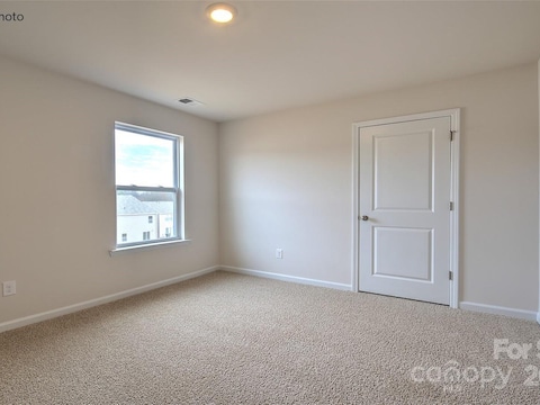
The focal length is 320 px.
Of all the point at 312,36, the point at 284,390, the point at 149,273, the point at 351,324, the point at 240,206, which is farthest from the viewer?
the point at 240,206

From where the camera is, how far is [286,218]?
431cm

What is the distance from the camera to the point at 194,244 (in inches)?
174

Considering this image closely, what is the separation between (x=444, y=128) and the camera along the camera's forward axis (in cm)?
332

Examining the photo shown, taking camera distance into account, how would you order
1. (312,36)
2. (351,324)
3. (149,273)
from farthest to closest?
1. (149,273)
2. (351,324)
3. (312,36)

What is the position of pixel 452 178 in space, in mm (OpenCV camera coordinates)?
(1769, -236, 3286)

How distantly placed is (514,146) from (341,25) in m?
2.00

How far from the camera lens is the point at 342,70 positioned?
117 inches

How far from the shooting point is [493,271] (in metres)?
3.15

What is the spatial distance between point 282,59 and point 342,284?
2587 mm

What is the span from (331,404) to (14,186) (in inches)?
112

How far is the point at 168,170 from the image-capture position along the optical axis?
413 cm

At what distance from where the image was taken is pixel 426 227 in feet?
11.3

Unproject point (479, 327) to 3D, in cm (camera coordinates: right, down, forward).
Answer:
(173, 104, 282)

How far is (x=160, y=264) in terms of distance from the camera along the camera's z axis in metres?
3.90

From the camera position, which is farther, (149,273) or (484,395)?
(149,273)

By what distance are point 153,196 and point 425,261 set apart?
10.3 ft

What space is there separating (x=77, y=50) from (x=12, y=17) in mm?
474

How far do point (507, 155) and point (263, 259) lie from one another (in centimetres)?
291

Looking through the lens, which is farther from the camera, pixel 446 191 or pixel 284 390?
pixel 446 191

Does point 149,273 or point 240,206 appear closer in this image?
point 149,273

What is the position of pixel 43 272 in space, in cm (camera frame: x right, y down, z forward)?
(-203, 63, 277)

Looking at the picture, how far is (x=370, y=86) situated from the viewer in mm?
3422
